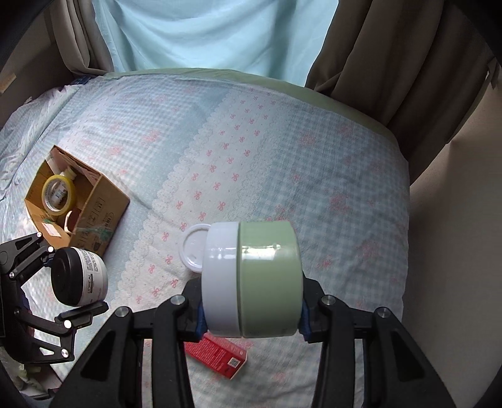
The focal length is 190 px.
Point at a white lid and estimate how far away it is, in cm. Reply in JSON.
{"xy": [194, 249], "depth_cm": 24.8}
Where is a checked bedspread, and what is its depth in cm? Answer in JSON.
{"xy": [282, 156], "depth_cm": 36.1}
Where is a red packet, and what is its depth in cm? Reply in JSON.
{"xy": [219, 355], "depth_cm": 20.2}
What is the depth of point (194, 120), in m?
0.401
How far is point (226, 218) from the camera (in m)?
0.315
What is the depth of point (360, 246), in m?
0.293
